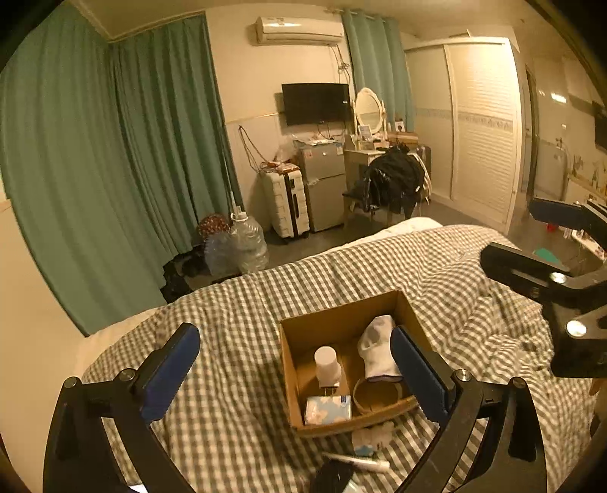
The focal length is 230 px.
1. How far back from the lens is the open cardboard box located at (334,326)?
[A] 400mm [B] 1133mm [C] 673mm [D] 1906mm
[A] 400mm
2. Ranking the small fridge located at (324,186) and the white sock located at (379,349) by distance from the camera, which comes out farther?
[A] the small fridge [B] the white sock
[A] the small fridge
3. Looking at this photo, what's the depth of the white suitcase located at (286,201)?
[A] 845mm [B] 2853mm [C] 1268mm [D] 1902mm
[D] 1902mm
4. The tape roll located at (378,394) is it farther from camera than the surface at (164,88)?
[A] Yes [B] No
[B] No
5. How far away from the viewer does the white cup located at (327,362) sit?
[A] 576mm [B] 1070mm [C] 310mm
[C] 310mm
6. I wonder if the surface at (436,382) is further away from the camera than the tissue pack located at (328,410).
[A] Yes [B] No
[B] No
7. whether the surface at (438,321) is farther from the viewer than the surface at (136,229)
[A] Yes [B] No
[B] No
